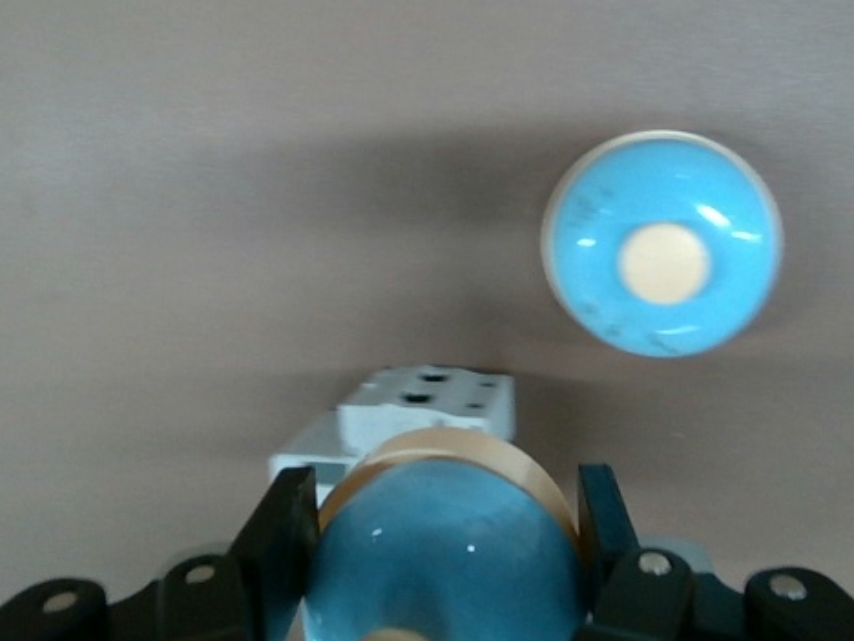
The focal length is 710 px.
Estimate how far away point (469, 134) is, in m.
0.21
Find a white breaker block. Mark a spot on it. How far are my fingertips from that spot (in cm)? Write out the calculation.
Where the fingertips would meet: pixel (444, 495), depth: about 16.4 cm
White breaker block: pixel (396, 400), depth: about 20.2 cm
Ahead = object depth - fingertip depth = 20.2 - 16.4 = 3.8 cm
Right of the fingertips: about -1.6 cm
Down from the fingertips: about -1.3 cm
Total distance = sqrt(ahead^2 + right^2 + down^2) = sqrt(3.8^2 + (-1.6)^2 + (-1.3)^2) = 4.3 cm
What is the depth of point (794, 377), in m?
0.21
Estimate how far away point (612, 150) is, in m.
0.19
